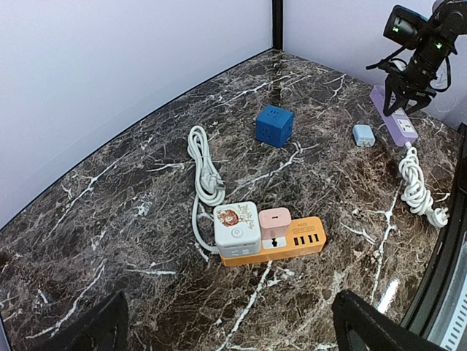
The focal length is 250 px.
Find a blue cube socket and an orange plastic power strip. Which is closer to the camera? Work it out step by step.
Blue cube socket: pixel (274, 122), depth ~ 47.0 cm
Orange plastic power strip: pixel (305, 237), depth ~ 34.8 cm
Depths: 34.8 < 47.0
Answer: orange plastic power strip
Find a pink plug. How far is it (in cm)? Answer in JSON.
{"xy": [274, 219], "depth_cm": 32.5}
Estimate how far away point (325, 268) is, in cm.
34.3
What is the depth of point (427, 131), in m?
0.50
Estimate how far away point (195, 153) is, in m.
0.48
